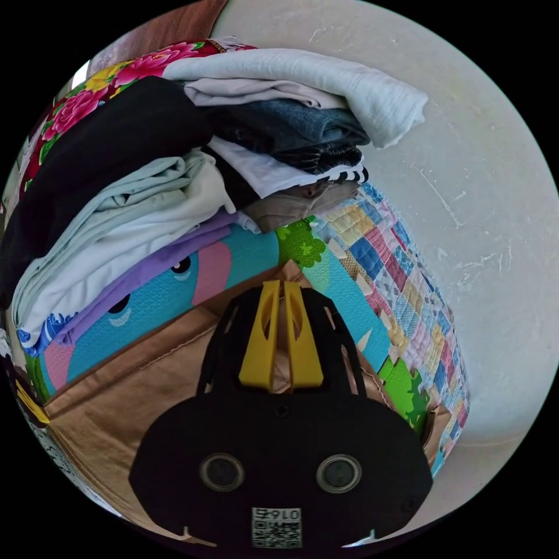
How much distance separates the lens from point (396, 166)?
313 millimetres

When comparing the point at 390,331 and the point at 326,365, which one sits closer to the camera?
the point at 326,365

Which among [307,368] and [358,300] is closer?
[307,368]

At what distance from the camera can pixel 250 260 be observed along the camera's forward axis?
22.1 cm

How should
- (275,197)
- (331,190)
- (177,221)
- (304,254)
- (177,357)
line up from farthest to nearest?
(331,190) > (304,254) > (275,197) > (177,357) > (177,221)

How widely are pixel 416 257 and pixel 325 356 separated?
21.24 inches

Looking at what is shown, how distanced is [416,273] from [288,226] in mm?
403

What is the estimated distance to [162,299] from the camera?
0.17 meters

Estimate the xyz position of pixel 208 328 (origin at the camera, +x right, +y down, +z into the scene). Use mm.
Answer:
(-88, 53, 178)

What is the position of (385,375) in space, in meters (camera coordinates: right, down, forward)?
(0.180, 0.160, 0.226)

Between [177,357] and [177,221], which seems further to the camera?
[177,357]

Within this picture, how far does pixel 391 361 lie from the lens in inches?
9.49

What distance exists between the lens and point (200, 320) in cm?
17.9

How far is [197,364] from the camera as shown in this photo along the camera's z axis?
15.6 centimetres

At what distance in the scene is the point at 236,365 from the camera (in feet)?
0.21

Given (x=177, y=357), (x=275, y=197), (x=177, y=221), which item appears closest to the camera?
(x=177, y=221)

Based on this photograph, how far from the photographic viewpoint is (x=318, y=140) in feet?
0.42

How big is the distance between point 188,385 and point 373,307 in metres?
0.31

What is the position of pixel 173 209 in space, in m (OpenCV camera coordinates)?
(-0.082, -0.056, 0.101)

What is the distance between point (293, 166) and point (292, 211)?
0.07 m

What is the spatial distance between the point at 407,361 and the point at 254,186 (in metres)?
0.41

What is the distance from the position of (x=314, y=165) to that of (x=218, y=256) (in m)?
0.17

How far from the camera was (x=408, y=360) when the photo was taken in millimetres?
259
